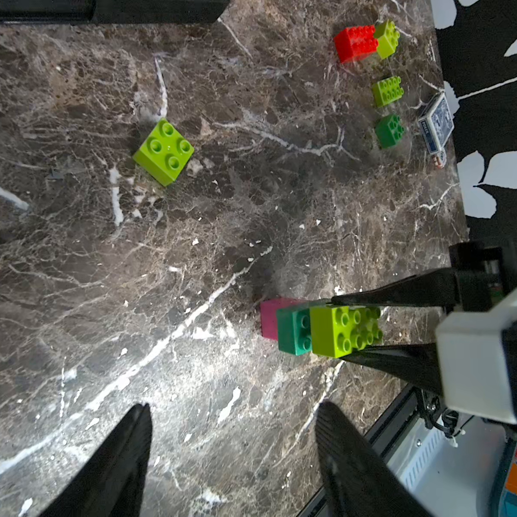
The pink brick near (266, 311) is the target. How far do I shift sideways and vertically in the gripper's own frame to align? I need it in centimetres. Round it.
Move 3 cm to the right and 8 cm down.
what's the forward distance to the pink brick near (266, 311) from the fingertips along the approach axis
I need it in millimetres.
About 154 mm.
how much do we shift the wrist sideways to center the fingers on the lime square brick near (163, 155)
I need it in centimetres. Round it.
It comes to 5 cm to the left.
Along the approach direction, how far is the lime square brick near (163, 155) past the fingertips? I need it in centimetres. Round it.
The lime square brick near (163, 155): 15 cm.
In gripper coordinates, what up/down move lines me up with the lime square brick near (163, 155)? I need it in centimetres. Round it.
It's 5 cm up.
